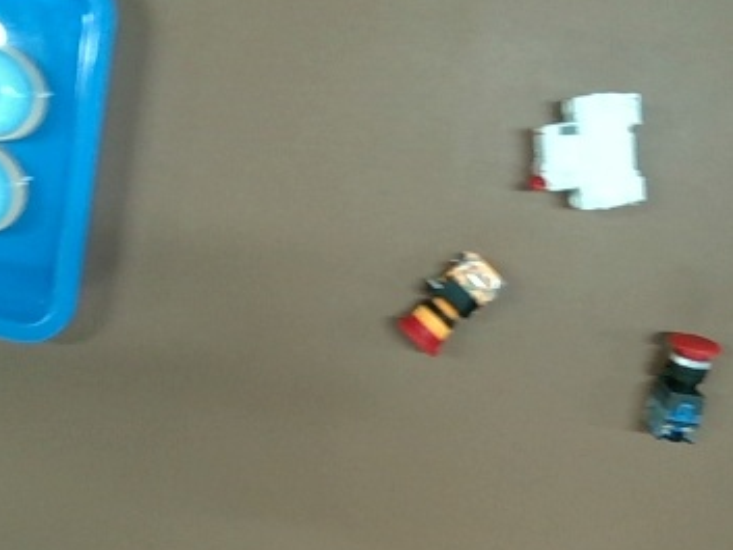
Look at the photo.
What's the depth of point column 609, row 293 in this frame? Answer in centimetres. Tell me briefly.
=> The distance between the lens and point column 609, row 293 is 60.3 cm.
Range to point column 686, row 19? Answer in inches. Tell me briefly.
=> From the viewpoint of this photo, point column 686, row 19 is 22.6 in away.
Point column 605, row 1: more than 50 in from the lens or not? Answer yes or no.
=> no
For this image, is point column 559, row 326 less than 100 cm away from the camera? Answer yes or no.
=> yes
